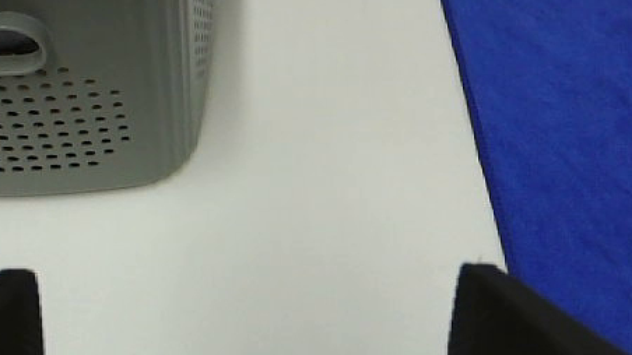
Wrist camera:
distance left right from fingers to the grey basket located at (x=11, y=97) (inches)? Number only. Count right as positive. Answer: -4.2
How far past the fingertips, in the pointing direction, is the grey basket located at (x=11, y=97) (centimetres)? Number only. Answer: 21.5
